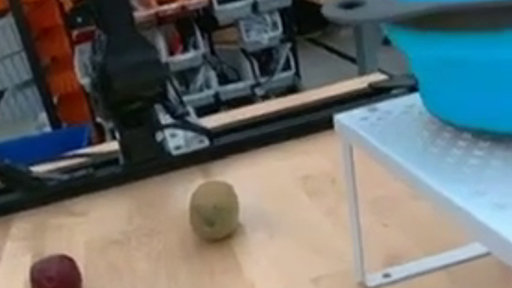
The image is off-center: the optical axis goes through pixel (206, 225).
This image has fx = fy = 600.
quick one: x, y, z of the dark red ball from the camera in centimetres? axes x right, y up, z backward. (-13.1, -4.3, -50.8)
